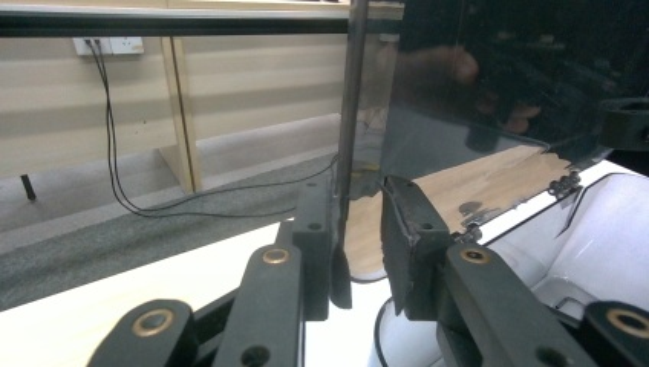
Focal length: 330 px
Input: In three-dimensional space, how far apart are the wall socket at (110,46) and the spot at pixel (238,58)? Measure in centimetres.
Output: 40.8 cm.
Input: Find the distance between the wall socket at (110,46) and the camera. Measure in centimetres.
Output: 95.0 cm.
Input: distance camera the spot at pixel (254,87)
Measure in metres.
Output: 1.321 m.
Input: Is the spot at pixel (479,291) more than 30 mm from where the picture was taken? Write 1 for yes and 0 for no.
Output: 1
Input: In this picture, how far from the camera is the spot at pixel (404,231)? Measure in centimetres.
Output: 8.6 cm.
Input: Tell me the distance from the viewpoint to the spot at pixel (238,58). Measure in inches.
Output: 48.2 in.
